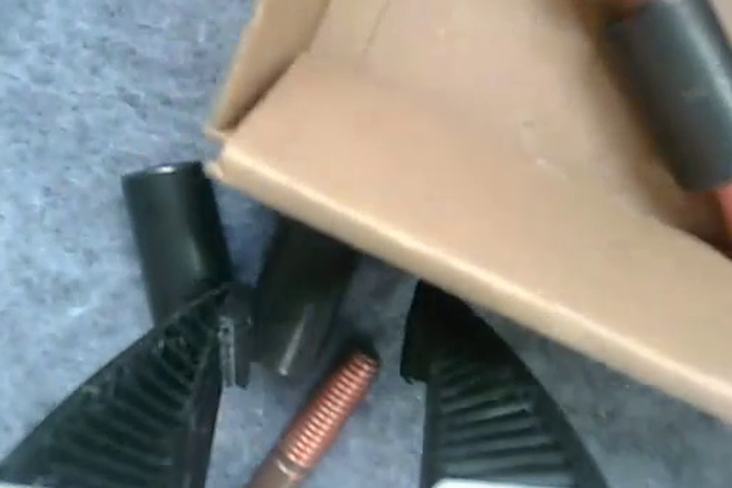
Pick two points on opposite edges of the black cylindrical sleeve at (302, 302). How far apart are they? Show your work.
True size ≈ 1.8 cm
Opposite edges: (255, 286), (339, 316)
Apparent size = sqrt((339 - 255)^2 + (316 - 286)^2) = 89 px
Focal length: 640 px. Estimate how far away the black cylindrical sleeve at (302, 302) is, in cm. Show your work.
Distance = focal length * true size / apparent size = 640 * 1.8 / 89 = 12.9 cm
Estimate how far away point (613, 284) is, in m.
0.092
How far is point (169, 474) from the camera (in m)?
0.082
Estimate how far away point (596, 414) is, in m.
0.136
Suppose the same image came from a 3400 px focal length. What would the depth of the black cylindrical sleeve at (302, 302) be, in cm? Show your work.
Distance = focal length * true size / apparent size = 3400 * 1.8 / 89 = 68.8 cm
